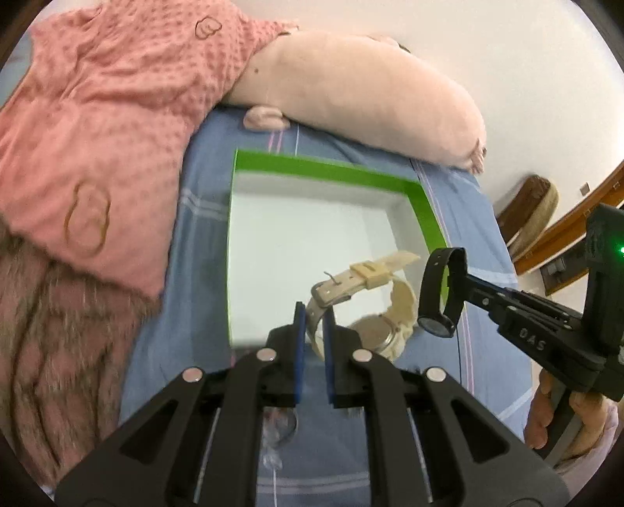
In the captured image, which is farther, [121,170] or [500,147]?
[500,147]

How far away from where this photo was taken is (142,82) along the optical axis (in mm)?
176

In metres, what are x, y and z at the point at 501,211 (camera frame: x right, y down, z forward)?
(1.048, -0.205, 1.010)

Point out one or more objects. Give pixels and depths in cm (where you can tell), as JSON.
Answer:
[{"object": "brown fringed throw", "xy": [59, 332]}, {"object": "cream watch", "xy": [374, 308]}, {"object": "green box", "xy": [425, 211], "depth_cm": 33.1}, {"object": "long pink plush", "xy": [363, 94], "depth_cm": 35.9}, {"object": "pink blanket", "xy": [98, 137]}]

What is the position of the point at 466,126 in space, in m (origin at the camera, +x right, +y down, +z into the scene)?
(0.351, -0.278, 0.410)

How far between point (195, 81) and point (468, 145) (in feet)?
1.847

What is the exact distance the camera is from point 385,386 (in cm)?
6.3

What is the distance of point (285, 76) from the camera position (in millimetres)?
339

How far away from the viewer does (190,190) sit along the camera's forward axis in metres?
0.277

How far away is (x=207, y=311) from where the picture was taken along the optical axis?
0.231 m

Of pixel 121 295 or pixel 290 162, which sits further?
pixel 290 162

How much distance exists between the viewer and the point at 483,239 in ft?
1.575

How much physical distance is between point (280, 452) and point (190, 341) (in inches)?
6.01

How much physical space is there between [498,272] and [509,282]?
58mm

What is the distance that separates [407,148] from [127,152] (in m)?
0.488

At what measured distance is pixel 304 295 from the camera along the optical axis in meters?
0.275

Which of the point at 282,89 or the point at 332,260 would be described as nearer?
the point at 332,260

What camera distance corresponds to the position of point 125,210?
0.159 m
